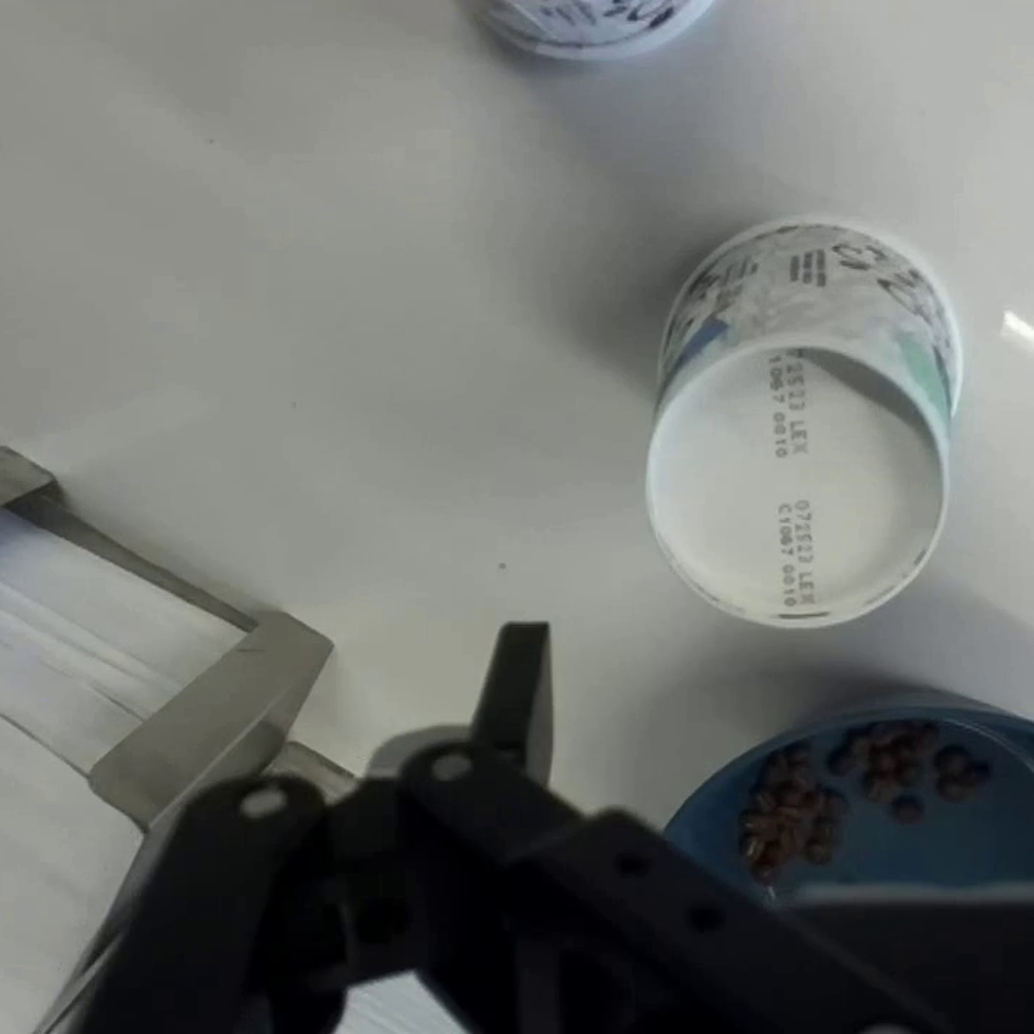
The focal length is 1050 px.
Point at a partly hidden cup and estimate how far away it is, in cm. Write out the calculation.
Position in the image: (810, 354)
Edge pixels: (658, 407), (949, 439)
Apparent span = sqrt((949 - 658)**2 + (439 - 407)**2) = 293 px
Real span ~ 6.0 cm
Distance from the camera = focal length * real span / apparent span = 1050 * 6.0 / 293 = 21.5 cm
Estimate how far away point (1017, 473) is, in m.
0.325
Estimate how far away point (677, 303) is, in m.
0.316
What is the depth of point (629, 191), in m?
0.313
